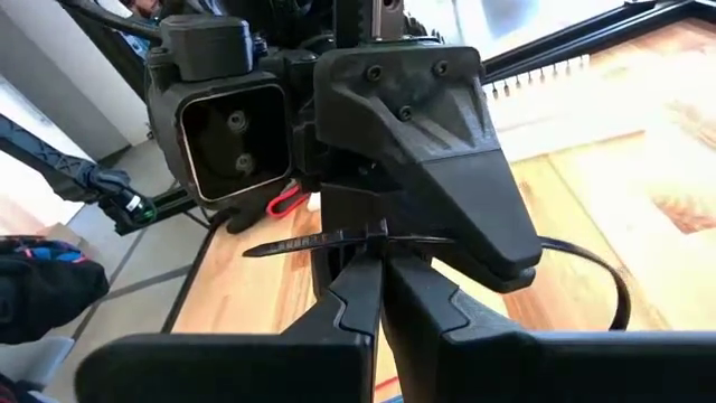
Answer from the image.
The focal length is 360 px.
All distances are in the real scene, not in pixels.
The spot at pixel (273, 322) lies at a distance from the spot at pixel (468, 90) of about 0.344 m.
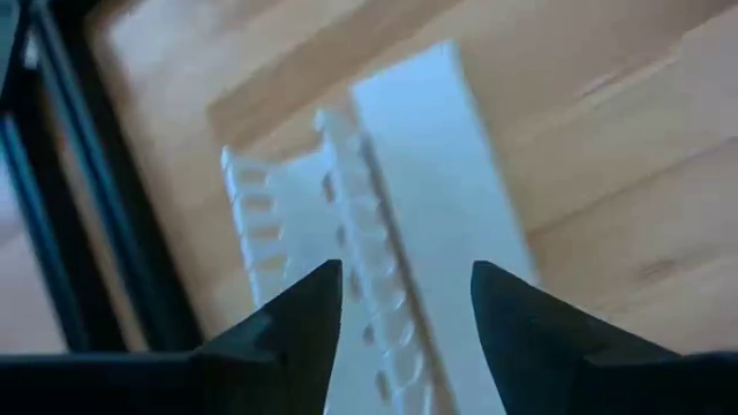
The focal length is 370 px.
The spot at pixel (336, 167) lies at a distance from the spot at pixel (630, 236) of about 0.130 m.
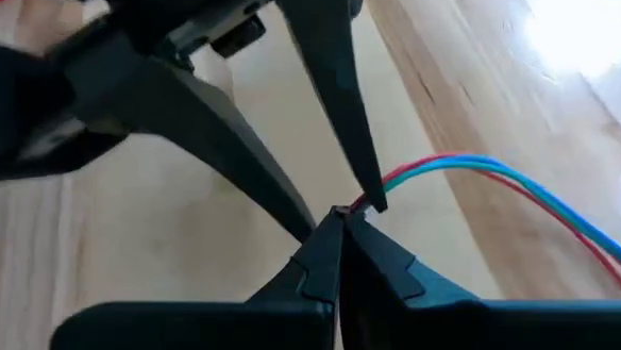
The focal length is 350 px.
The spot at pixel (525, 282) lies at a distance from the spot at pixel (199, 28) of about 0.173 m.
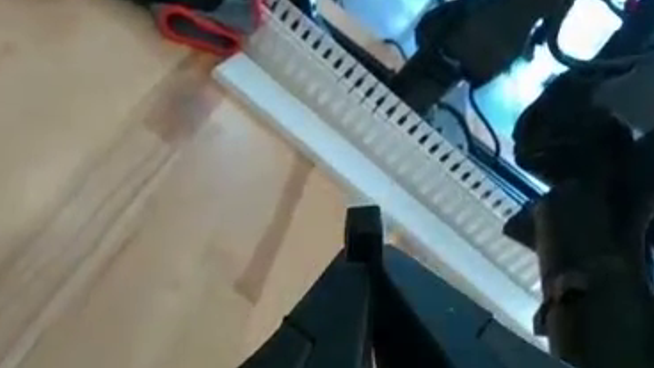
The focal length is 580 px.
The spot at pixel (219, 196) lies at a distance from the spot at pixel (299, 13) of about 0.220 m.
